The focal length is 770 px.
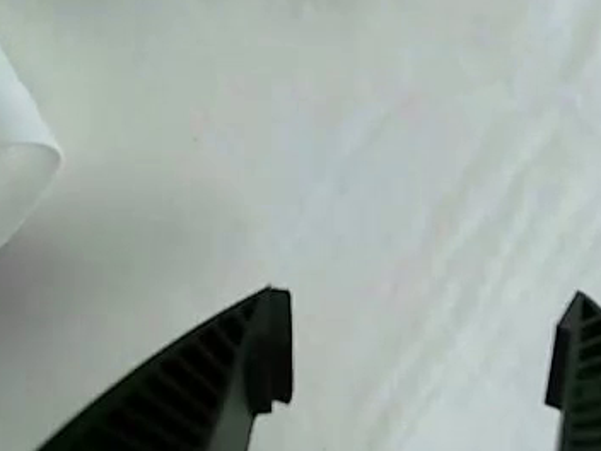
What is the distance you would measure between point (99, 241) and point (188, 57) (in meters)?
0.05

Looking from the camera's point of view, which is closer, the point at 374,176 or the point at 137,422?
the point at 137,422

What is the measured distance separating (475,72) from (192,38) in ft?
0.22

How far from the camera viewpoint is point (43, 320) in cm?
20.6

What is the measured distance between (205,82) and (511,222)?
83 mm

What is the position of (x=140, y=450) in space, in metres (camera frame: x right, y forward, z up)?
(-0.019, 0.095, -0.027)

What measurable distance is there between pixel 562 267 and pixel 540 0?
0.07 meters

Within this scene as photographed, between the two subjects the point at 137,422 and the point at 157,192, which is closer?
the point at 137,422

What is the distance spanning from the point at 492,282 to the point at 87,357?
0.11 meters

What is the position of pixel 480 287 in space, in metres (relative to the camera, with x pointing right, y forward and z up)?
(0.046, 0.198, -0.016)

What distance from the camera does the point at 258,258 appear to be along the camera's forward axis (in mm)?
198

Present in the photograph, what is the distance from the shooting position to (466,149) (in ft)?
0.61

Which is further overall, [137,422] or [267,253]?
[267,253]

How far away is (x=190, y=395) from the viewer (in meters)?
0.11

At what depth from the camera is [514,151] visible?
7.35 inches

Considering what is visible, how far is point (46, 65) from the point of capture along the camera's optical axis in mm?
186

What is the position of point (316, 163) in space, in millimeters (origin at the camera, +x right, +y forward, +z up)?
(4, 190, 15)

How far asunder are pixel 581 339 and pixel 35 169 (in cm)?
12.5

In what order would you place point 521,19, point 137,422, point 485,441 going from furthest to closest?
point 485,441 > point 521,19 > point 137,422

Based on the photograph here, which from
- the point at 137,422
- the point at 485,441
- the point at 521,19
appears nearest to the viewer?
the point at 137,422

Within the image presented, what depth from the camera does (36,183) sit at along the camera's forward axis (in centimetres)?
18.1

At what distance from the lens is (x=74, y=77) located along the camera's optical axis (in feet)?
0.61

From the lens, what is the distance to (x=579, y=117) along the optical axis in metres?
0.18
